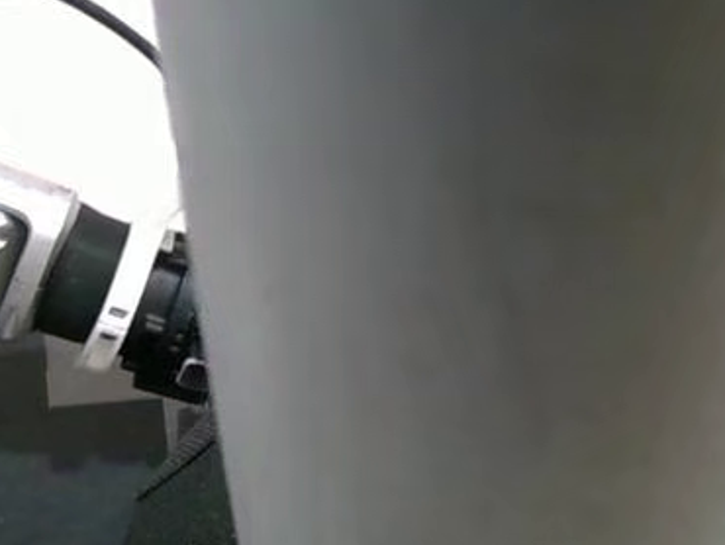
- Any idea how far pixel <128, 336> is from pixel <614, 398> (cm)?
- Roughly 23.3 cm.
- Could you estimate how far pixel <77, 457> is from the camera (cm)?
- Roughly 38.0 cm.
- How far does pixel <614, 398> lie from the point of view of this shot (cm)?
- Roughly 4.8 cm.
